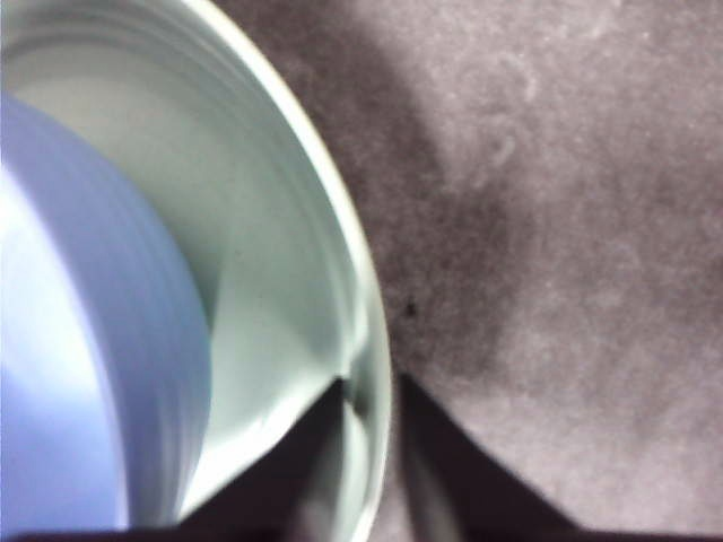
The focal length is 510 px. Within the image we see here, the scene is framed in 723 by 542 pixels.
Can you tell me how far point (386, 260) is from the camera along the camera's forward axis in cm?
12.3

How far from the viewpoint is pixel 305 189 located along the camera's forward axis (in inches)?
4.74

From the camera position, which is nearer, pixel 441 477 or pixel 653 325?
pixel 441 477

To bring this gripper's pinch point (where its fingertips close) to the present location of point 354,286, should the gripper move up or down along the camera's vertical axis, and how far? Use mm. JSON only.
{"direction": "up", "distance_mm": 26}

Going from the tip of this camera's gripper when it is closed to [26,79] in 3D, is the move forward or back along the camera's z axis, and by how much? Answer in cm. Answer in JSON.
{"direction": "forward", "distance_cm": 1.8}

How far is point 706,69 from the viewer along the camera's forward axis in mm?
95

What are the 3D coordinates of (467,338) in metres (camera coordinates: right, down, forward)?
(0.023, 0.016, 0.120)

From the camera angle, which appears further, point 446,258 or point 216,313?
point 216,313

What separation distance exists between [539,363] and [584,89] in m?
0.059

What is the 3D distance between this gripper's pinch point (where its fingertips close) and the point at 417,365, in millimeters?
12

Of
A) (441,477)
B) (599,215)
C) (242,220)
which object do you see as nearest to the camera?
(441,477)

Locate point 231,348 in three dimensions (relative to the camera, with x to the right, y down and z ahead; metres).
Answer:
(-0.038, 0.022, 0.139)

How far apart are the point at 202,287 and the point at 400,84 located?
0.074 metres

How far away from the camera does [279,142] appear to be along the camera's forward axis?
119mm

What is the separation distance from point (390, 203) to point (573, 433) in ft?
0.221

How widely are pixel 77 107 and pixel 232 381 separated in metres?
0.086

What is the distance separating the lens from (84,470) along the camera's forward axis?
0.133 metres

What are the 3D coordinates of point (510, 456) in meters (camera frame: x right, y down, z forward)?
(0.034, 0.045, 0.123)

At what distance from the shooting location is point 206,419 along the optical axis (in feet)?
0.419

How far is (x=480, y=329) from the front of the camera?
0.119 metres

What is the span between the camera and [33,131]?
0.353 feet

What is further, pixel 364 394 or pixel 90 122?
pixel 90 122

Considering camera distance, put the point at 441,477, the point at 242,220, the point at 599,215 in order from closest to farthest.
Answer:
the point at 441,477, the point at 599,215, the point at 242,220

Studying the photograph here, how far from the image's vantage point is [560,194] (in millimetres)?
108

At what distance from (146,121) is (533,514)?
4.97 inches

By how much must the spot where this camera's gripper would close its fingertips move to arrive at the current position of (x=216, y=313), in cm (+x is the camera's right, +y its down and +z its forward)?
(-4.3, -1.8, 1.5)
